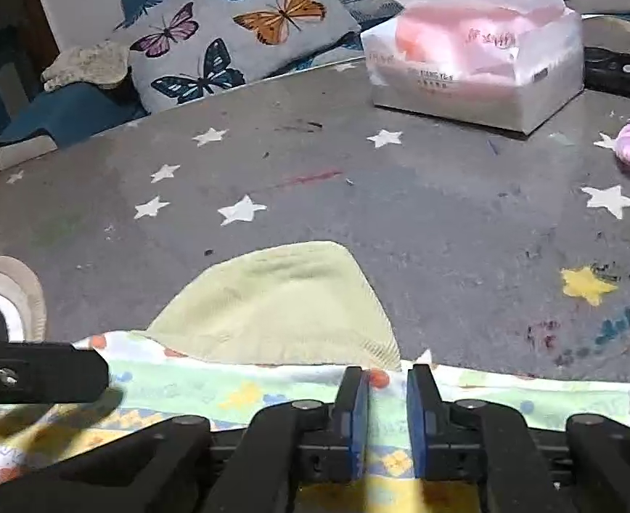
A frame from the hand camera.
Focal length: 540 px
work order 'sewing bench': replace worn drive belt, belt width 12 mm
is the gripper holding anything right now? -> no, there's nothing gripped between its jaws.
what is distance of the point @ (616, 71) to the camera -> 296 millimeters.
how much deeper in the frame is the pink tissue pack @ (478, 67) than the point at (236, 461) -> 199 millimeters.
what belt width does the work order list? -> the work order lists a belt width of 12 mm.
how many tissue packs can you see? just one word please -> one
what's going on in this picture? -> a gripper is reaching over a grey surface with stars on it, with some cloth in front, a pack of tissues and a butterfly cushion further back.
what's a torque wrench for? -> it's for tightening bolts or nuts to a set amount of torque.
